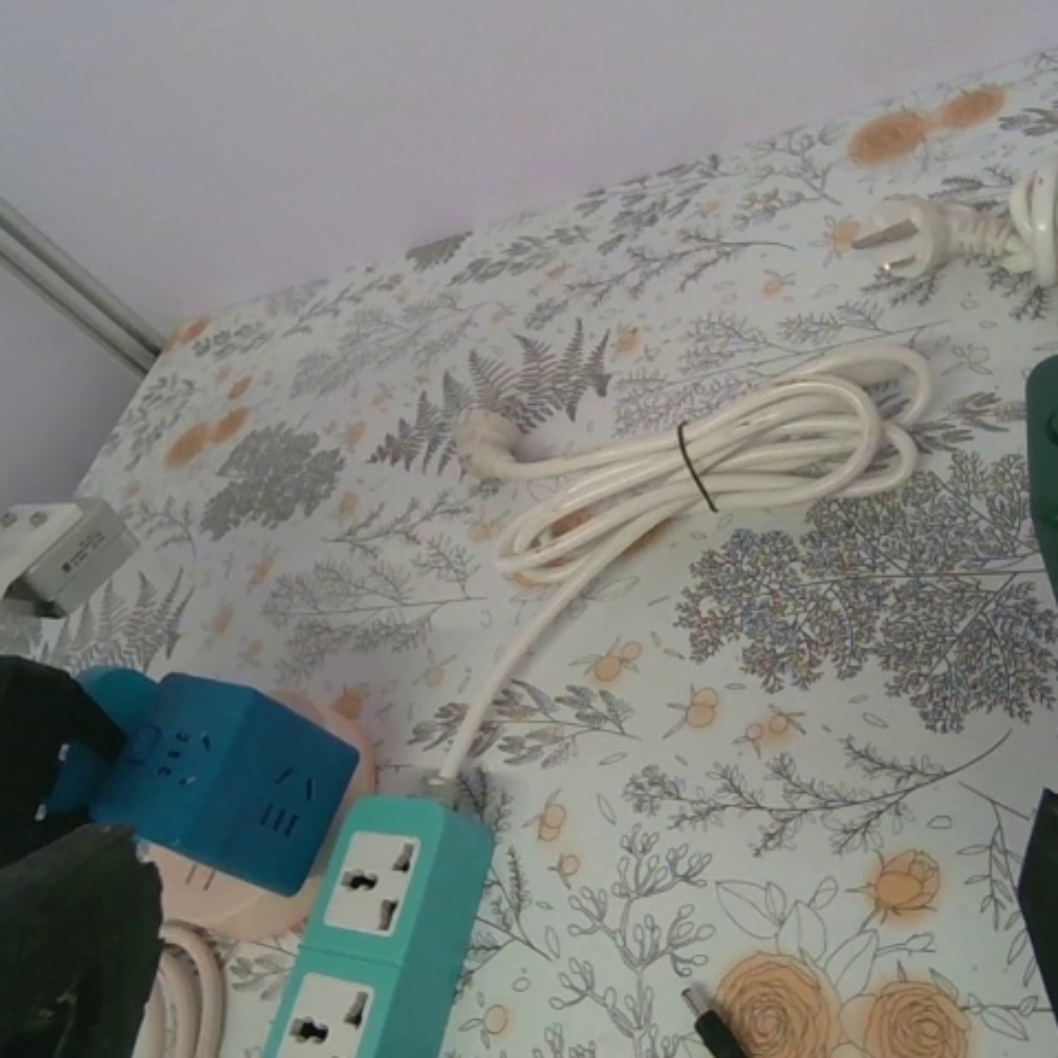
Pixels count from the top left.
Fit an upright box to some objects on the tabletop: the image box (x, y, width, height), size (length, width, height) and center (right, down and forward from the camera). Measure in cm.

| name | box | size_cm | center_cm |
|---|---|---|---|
| white coiled power cord | [439, 344, 493, 443] | [21.0, 16.2, 4.1] | [5.0, 0.2, 36.9] |

